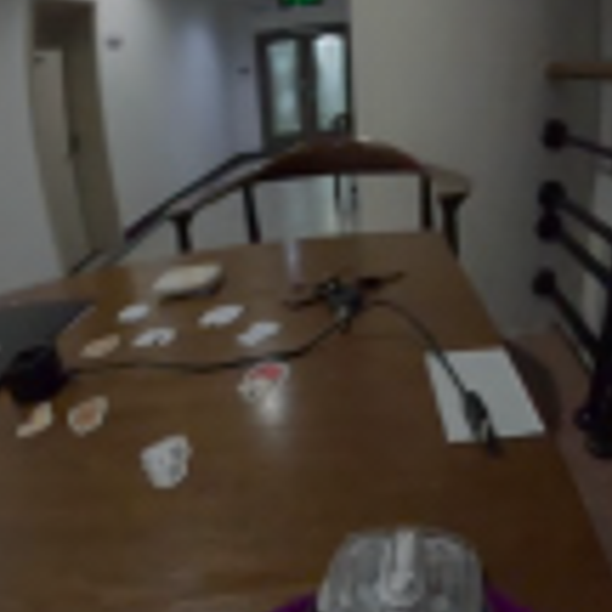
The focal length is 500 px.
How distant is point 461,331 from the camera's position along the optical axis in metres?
0.392

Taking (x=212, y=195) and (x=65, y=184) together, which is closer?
(x=212, y=195)

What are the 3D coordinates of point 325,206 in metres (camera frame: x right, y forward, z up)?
(0.147, 4.259, 0.867)

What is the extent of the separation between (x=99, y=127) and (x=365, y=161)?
287.8 centimetres

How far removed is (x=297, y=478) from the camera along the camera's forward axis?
0.261 metres

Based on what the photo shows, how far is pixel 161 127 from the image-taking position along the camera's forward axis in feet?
14.752

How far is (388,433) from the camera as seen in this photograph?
28.6 cm

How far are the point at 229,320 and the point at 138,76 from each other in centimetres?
425.2

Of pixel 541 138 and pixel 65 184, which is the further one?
pixel 65 184

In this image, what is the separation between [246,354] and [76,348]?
19.9cm

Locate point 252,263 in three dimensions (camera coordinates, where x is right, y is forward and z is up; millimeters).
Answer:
(-66, 600, 53)

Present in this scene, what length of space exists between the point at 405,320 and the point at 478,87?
1125mm

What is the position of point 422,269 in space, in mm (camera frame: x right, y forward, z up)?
(123, 526, 42)

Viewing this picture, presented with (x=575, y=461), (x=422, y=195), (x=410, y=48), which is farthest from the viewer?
(x=410, y=48)

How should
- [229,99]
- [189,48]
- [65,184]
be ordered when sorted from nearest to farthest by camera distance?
[65,184] < [189,48] < [229,99]

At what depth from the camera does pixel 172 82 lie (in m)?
4.619

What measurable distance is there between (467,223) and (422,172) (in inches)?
12.10

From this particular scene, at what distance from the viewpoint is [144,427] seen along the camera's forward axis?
0.326 meters

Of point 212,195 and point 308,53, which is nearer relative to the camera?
point 212,195

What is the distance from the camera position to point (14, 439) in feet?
1.115

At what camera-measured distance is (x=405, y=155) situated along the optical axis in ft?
4.045

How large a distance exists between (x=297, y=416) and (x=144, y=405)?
0.122 m

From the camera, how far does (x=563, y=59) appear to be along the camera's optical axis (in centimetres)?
117.9
